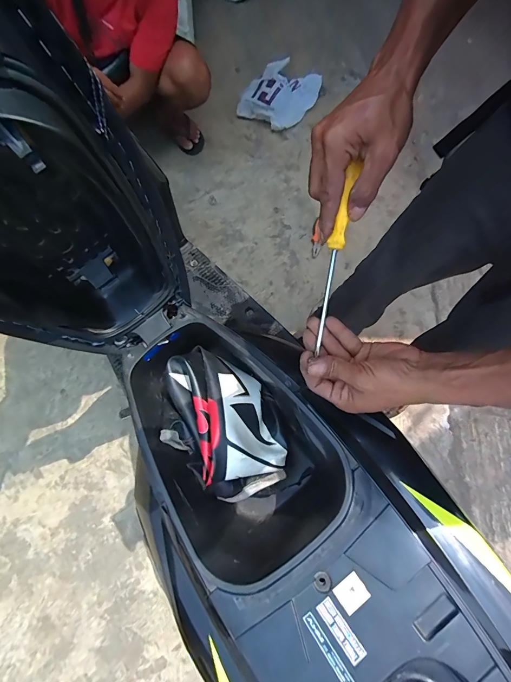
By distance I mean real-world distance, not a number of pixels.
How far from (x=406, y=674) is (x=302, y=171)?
1.39m

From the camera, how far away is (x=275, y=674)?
0.33 metres

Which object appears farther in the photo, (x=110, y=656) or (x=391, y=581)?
(x=110, y=656)

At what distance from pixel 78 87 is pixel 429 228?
55.8cm

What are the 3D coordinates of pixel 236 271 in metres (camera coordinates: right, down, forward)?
(-0.066, -0.244, 1.173)

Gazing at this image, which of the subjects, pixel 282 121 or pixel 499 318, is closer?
pixel 499 318

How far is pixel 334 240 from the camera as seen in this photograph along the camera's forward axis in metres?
0.34

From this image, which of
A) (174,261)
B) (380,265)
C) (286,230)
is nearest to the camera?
(174,261)

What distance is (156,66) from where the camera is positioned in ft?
3.21

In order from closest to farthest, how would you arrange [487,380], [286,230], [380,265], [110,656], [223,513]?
[487,380], [223,513], [380,265], [110,656], [286,230]

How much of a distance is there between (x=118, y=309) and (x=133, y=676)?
3.153 feet

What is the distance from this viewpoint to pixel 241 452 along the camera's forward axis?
0.47 m

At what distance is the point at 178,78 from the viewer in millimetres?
928

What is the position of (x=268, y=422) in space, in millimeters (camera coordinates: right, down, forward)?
(22, 131, 540)

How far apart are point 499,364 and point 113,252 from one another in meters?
0.48

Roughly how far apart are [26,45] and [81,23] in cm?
84.8

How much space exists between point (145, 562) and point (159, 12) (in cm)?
150.2

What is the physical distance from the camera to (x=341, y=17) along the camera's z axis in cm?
170.3

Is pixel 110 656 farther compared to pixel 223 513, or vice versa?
pixel 110 656

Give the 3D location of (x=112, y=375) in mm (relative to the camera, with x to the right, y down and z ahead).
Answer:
(-455, 110, 1061)

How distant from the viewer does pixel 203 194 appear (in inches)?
49.54

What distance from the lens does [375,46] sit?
166.2cm

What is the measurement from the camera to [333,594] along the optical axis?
34.3cm
